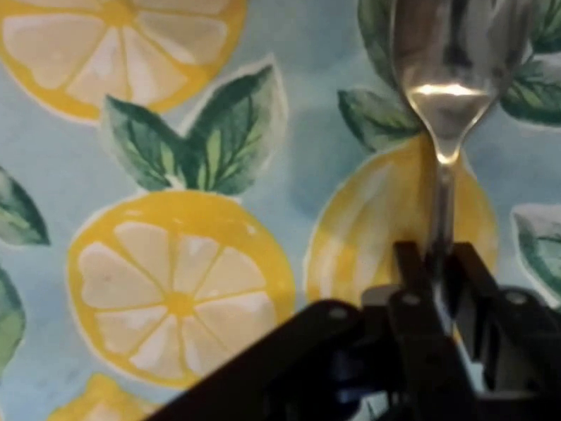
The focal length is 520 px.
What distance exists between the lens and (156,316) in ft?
0.62

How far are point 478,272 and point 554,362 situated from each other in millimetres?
51

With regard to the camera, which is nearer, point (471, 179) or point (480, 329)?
point (480, 329)

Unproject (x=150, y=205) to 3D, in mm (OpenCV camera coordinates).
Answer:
(-43, -1, 179)

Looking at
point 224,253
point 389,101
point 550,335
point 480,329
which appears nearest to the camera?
point 550,335

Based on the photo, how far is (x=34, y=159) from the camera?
18.1 centimetres

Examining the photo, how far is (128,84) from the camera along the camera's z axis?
0.17m

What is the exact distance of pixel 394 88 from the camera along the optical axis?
0.515 feet

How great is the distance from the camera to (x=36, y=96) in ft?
0.58

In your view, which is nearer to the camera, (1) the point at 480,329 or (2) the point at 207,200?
(1) the point at 480,329

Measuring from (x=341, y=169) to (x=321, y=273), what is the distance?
0.04m

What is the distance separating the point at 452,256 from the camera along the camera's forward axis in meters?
0.16

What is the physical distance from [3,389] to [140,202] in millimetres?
92

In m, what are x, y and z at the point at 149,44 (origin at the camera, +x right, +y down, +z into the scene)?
(-0.040, -0.051, 0.166)

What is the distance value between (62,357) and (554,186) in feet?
0.60

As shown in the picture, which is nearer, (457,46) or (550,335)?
(550,335)

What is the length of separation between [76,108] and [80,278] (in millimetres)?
58

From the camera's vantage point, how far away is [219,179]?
173mm

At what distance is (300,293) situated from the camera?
17.9 centimetres

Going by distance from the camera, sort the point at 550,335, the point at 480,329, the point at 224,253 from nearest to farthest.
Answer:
1. the point at 550,335
2. the point at 480,329
3. the point at 224,253

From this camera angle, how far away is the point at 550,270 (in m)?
0.16

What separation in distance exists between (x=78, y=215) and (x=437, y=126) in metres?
0.12

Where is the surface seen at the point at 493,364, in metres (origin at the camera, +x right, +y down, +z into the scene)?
(0.053, 0.038, 0.122)
